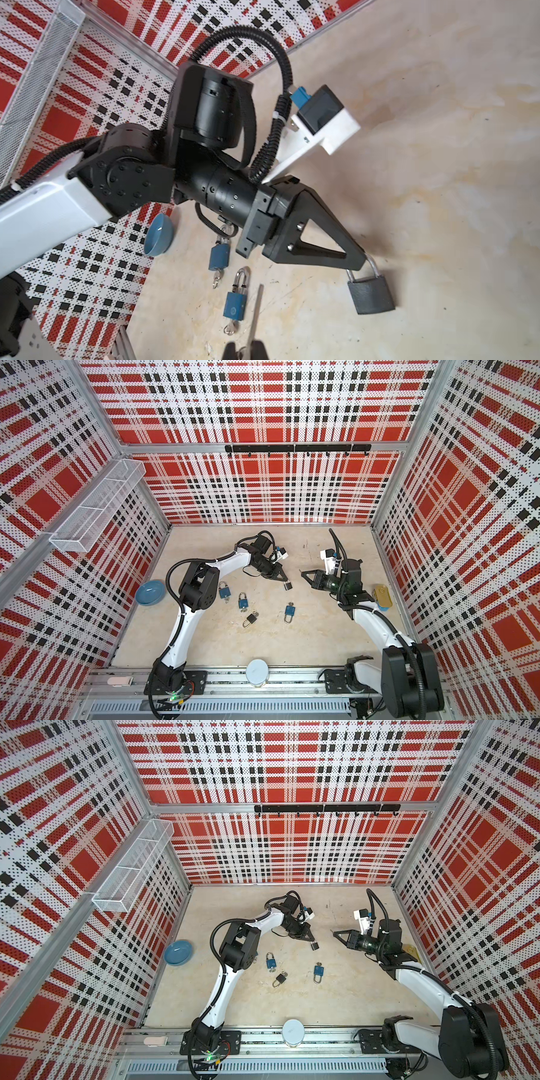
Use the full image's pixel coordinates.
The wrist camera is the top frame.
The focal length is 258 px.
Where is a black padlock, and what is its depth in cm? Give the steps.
Position in the image: (370, 295)
Edges: (351, 295), (387, 282)
Size in pixels = sqrt((387 - 351)^2 + (295 - 282)^2) = 38 px
True size: about 3.3 cm
Distance = focal length * true size / size in pixels = 258 * 3.3 / 38 = 22.4 cm
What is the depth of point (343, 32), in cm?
41.8
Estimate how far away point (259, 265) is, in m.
0.384
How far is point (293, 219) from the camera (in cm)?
22.7
